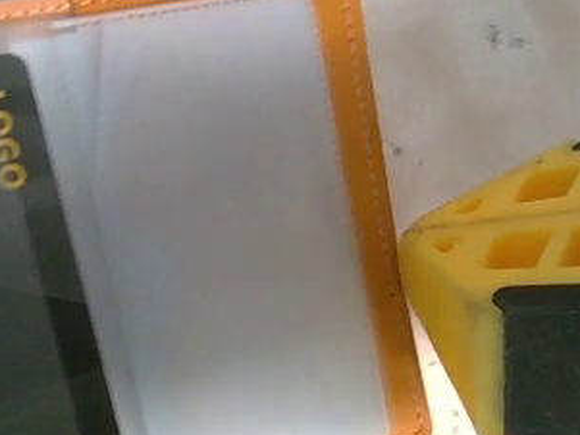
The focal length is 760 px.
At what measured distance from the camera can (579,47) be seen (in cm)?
22.3

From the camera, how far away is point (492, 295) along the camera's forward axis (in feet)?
0.409

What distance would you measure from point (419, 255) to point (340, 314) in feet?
0.063

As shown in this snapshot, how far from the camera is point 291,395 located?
0.146 metres

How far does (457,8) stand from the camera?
197 mm

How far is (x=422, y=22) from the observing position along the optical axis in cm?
19.0

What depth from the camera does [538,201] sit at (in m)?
0.142

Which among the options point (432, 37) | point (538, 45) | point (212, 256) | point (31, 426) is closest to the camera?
point (31, 426)

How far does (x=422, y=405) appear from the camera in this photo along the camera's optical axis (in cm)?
16.6

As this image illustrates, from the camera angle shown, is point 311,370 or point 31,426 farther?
point 311,370

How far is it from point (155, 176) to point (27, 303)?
0.103 ft

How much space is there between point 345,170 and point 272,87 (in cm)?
2.2

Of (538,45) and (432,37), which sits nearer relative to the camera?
(432,37)

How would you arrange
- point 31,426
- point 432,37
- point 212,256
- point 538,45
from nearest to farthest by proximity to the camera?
1. point 31,426
2. point 212,256
3. point 432,37
4. point 538,45

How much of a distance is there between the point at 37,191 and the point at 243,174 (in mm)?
39

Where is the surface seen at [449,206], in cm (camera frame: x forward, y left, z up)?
(15.5, -3.1, 0.2)

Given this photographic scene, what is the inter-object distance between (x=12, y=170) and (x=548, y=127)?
15.0 centimetres

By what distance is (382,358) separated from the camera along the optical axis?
0.157 meters

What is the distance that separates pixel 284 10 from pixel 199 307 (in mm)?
58

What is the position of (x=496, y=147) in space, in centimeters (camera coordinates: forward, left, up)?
(20.3, -5.1, 1.8)

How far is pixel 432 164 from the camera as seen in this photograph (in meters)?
0.190

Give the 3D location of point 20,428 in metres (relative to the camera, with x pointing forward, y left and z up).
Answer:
(0.113, 0.042, -0.033)

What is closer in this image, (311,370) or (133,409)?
(133,409)
